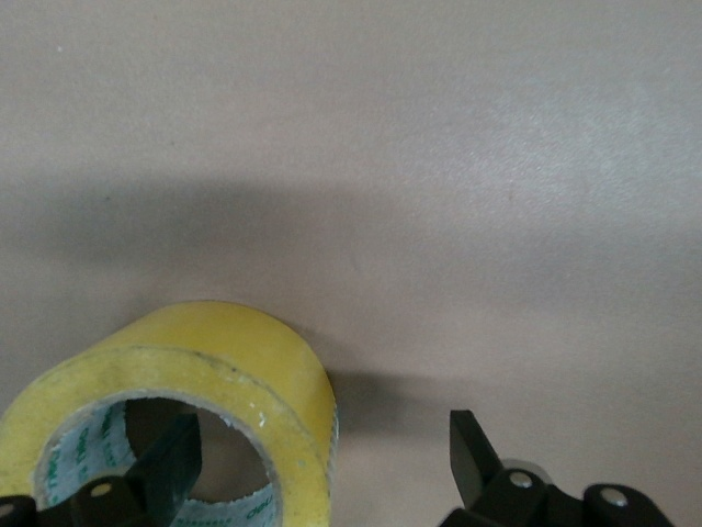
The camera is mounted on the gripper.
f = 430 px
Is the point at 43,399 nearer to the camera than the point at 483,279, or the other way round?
the point at 43,399

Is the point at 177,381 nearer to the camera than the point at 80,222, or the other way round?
the point at 177,381

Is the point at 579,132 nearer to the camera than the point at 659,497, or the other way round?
the point at 579,132

